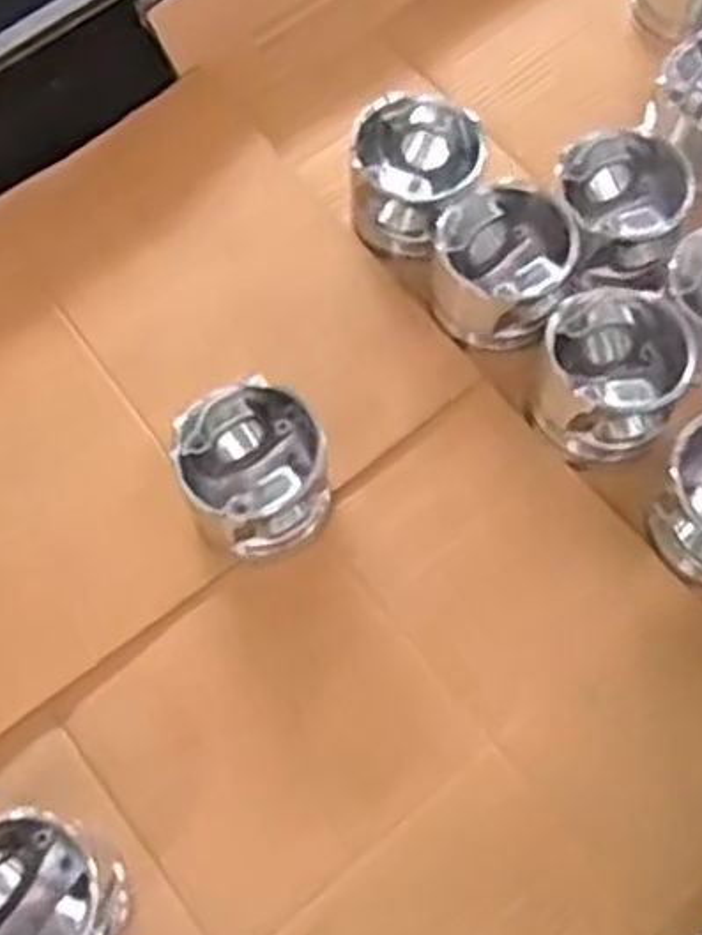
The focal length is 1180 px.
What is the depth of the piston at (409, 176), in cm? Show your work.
Edges: (417, 92), (417, 258)
Physical size ≈ 12.1 cm
Size in pixels = 258 − 92 = 166 px
Depth = focal length × physical size ÷ size in pixels = 1180 × 12.1 ÷ 166 = 86.0 cm
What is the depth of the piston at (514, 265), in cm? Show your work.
Edges: (504, 181), (504, 351)
Physical size ≈ 11.7 cm
Size in pixels = 351 − 181 = 170 px
Depth = focal length × physical size ÷ size in pixels = 1180 × 11.7 ÷ 170 = 81.2 cm
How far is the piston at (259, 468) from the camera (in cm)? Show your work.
Edges: (216, 389), (294, 546)
Physical size ≈ 11.5 cm
Size in pixels = √((294 − 216)² + (546 − 389)²) = 175 px
Depth = focal length × physical size ÷ size in pixels = 1180 × 11.5 ÷ 175 = 77.5 cm
